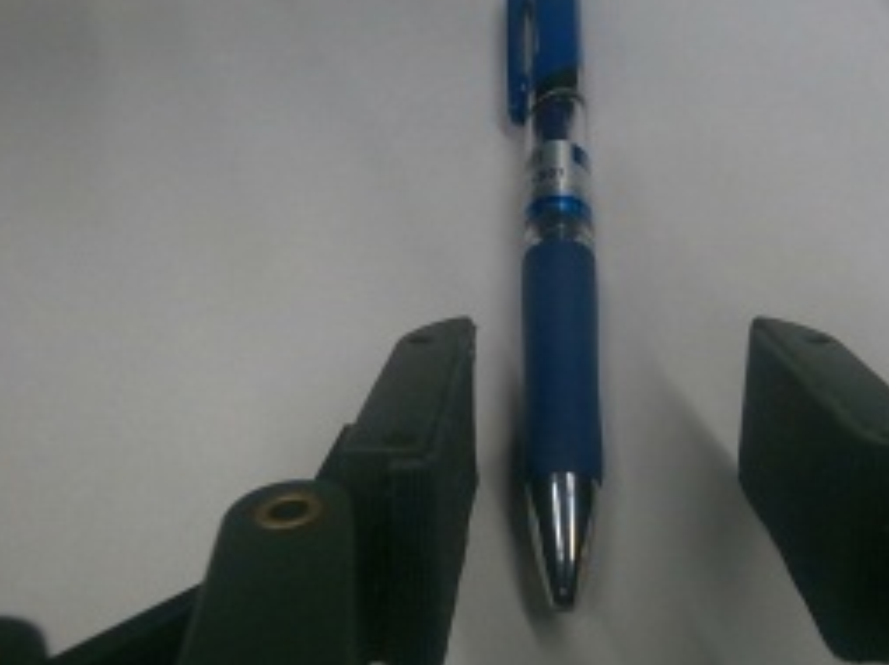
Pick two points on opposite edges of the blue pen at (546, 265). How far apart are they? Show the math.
Real size ~ 1.1 cm
Edges: (522, 267), (592, 264)
Size in pixels = sqrt((592 - 522)**2 + (267 - 264)**2) = 70 px
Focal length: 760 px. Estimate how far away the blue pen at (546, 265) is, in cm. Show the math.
Distance from the camera = focal length * real size / size in pixels = 760 * 1.1 / 70 = 11.9 cm
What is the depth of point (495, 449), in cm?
11.2
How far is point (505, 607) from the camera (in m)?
0.100
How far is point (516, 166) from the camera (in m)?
0.142
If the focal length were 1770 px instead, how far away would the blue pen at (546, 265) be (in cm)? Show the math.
Distance from the camera = focal length * real size / size in pixels = 1770 * 1.1 / 70 = 27.8 cm
